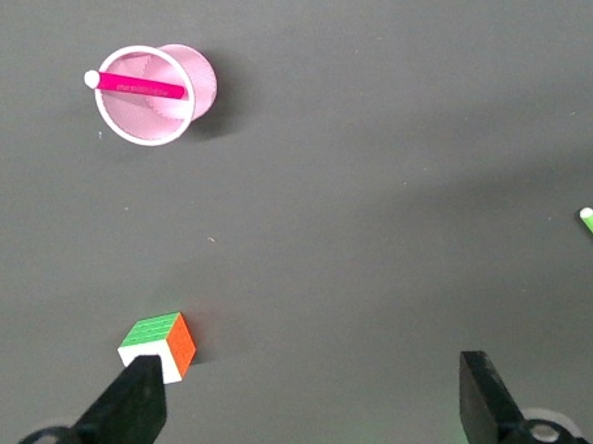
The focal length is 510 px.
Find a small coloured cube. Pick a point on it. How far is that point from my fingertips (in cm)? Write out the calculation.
Where the fingertips would meet: at (314, 386), depth: about 16.4 cm
Small coloured cube: at (163, 336), depth: about 59.9 cm
Forward = object depth - fingertip depth = 59.9 - 16.4 = 43.5 cm
Right of the fingertips: about -20.6 cm
Down from the fingertips: about 10.6 cm
Distance = sqrt(forward^2 + right^2 + down^2) = sqrt(43.5^2 + (-20.6)^2 + 10.6^2) = 49.3 cm
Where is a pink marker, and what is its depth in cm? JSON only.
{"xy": [105, 81], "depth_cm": 43.6}
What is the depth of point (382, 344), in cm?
65.9
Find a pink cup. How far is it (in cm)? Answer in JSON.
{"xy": [149, 120], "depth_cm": 51.8}
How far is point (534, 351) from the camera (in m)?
0.660
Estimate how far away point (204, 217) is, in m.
0.602
